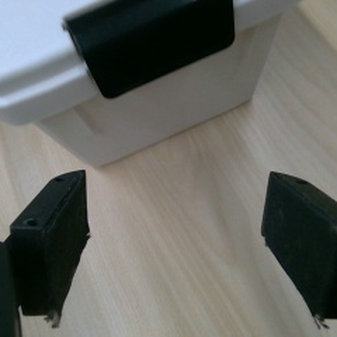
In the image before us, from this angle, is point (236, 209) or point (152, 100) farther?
point (236, 209)

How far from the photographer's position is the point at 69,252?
0.265 feet

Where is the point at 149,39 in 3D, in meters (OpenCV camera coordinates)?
(-0.008, -0.052, 0.124)

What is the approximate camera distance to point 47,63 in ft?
0.395

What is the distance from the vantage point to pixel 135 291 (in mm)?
230

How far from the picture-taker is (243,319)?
8.62 inches

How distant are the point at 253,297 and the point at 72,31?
0.672ft

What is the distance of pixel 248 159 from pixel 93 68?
0.539 ft

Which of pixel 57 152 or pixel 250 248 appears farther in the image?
pixel 57 152

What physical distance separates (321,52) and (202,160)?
5.64 inches

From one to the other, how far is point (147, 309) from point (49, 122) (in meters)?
0.153

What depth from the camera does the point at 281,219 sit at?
0.094 m

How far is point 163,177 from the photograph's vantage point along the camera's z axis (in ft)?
0.834

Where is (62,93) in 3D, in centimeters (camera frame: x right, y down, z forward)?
(-4.7, -3.3, 13.1)

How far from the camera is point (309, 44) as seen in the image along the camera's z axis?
28.0 cm

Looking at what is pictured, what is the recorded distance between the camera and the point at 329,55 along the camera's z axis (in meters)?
0.275

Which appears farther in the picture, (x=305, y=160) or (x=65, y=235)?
(x=305, y=160)
